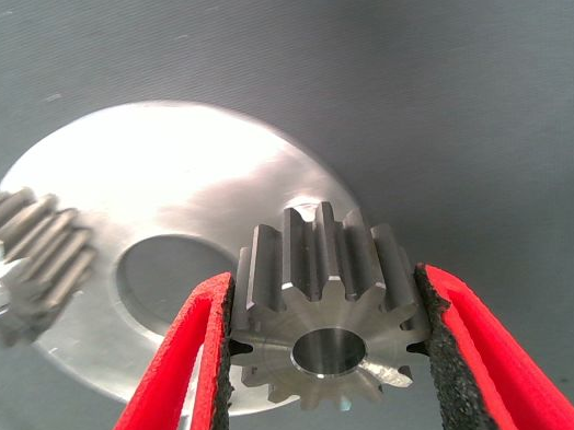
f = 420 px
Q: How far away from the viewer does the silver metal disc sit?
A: The camera is 13.0 centimetres from the silver metal disc.
